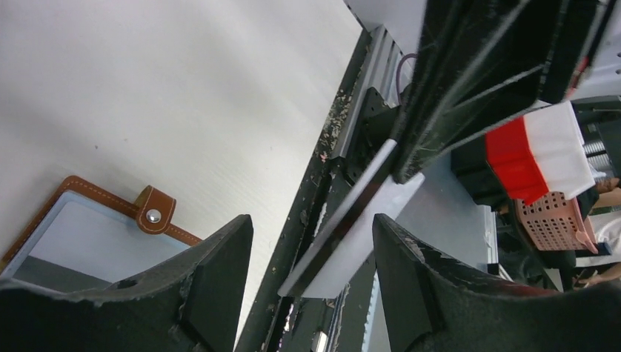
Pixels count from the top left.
### Say how much deeper the spot at 75,55 sits than the spot at 399,261. Report lengths in centimetres. Roughly is fine.
about 13 centimeters

### Tell me the distance from the viewpoint to the spot at 21,256. Report lengths in centimetres. Roughly is fine.
about 18 centimeters

### The spot at 104,223 nearer to the lens than the spot at 293,250?
yes

